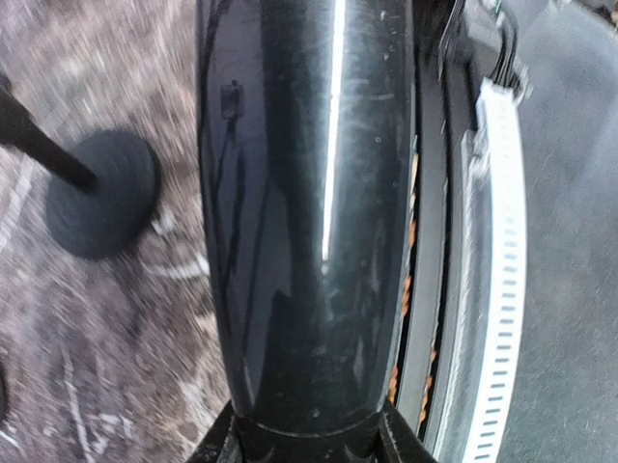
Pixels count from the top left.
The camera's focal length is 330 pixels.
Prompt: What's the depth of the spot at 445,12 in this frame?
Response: 28 cm

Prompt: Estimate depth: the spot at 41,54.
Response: 26 cm

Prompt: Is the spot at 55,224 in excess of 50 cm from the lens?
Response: no

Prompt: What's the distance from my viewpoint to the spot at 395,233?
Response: 6 cm

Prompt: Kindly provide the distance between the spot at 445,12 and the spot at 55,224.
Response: 42 cm

